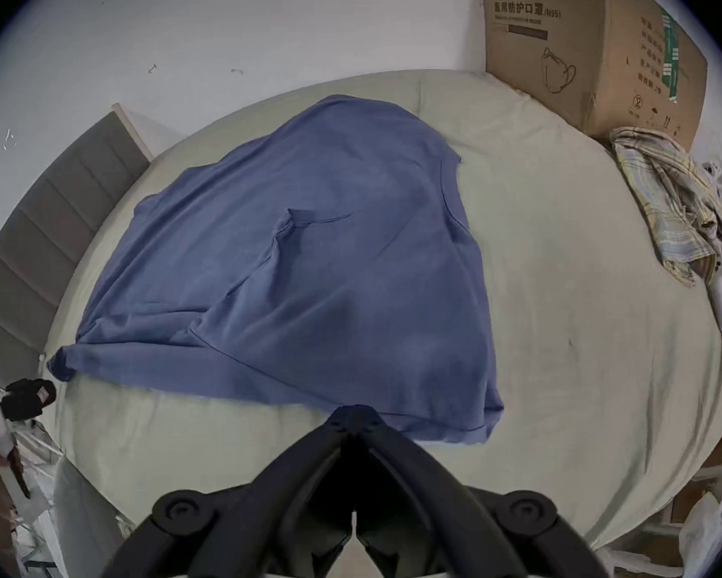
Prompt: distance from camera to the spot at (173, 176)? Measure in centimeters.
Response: 48.5

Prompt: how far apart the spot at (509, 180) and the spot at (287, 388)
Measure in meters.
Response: 0.312

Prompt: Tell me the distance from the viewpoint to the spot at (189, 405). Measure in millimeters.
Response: 174

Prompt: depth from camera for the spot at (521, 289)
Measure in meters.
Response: 0.173

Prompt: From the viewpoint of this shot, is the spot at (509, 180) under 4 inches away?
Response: no

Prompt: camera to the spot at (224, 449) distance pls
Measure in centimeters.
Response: 15.0

